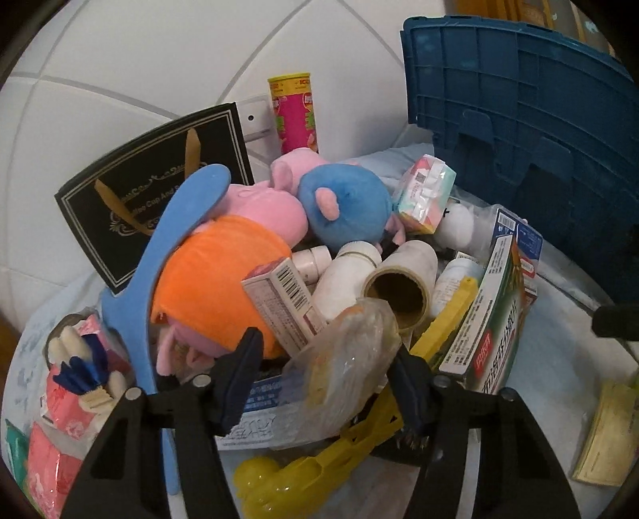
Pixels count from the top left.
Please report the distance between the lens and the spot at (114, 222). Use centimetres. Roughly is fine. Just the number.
23

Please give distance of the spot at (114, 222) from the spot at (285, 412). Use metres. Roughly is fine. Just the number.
0.31

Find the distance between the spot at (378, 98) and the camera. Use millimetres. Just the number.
479

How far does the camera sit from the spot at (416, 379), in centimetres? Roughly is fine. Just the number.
8

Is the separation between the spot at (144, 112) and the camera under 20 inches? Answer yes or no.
yes

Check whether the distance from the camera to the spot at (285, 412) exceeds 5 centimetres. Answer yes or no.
yes

